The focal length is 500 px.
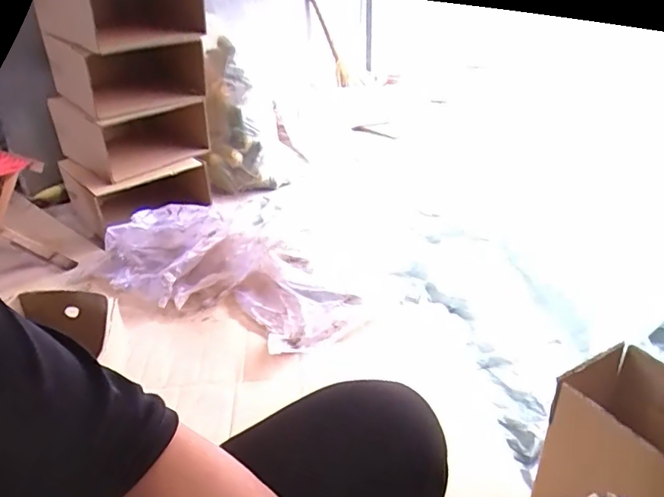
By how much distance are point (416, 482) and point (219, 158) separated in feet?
5.497

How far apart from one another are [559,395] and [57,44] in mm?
1699

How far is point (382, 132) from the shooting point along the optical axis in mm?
2659

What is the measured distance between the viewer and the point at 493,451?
0.883 m

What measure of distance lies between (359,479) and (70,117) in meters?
1.612

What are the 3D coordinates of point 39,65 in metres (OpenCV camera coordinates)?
(-0.959, -0.599, 1.644)

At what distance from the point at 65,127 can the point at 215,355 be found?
103.6 cm

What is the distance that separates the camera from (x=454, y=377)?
39.10 inches

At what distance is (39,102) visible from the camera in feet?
5.536

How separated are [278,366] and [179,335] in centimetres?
27.8

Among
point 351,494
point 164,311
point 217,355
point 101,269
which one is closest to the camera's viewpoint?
point 351,494

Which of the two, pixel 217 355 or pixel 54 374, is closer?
pixel 54 374

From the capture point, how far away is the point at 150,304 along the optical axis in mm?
1245

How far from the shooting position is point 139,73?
5.032 ft

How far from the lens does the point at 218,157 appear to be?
1915 millimetres

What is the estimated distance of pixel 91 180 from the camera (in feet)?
5.309

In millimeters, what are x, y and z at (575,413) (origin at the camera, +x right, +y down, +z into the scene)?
(306, 207, 632)

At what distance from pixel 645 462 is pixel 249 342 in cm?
76.0

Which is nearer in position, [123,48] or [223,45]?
[123,48]

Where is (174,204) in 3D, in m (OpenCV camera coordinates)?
(-0.466, -0.131, 1.490)

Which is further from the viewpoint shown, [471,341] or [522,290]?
[522,290]

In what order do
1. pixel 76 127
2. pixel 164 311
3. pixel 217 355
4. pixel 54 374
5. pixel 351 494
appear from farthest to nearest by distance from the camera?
pixel 76 127 > pixel 164 311 > pixel 217 355 > pixel 351 494 > pixel 54 374

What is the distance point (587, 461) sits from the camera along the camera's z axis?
0.615 m
